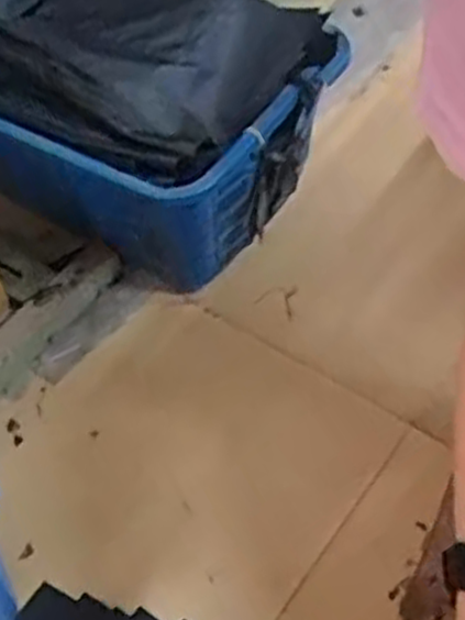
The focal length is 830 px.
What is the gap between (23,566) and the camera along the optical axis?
99.5 centimetres

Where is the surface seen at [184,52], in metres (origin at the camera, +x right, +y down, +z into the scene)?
(-0.062, -0.331, 1.073)

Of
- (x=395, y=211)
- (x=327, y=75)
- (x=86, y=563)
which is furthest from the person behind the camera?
(x=395, y=211)

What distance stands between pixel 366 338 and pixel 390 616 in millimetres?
383

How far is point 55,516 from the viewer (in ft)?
3.372

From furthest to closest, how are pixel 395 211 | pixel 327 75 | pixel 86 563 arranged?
pixel 395 211, pixel 327 75, pixel 86 563

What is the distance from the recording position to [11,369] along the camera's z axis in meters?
1.136

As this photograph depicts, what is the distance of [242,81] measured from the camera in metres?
1.090

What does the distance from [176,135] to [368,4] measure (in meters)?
0.664

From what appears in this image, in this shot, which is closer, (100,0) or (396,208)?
(100,0)

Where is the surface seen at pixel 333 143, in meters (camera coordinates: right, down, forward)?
(0.168, -0.277, 1.403)

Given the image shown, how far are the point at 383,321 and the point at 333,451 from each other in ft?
0.720

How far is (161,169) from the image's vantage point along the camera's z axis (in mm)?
982

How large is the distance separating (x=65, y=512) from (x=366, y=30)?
3.303ft

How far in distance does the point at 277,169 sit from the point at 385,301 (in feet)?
0.845

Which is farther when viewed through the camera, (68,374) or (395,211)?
(395,211)

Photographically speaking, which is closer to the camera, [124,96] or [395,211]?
[124,96]

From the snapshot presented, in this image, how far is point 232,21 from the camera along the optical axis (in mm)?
1101

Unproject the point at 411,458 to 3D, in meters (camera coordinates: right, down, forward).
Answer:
(0.224, 0.187, 1.055)

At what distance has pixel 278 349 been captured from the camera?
1163 mm

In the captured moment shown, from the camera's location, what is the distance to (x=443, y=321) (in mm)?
1173

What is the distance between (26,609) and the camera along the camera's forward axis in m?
0.959

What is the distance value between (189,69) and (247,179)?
0.523ft
